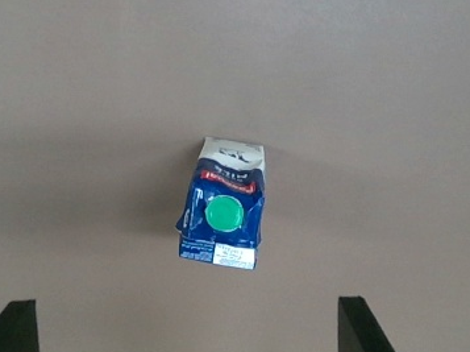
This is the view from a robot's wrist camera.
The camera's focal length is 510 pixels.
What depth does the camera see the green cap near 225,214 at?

roughly 17.9 inches

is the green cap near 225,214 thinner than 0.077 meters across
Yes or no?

yes

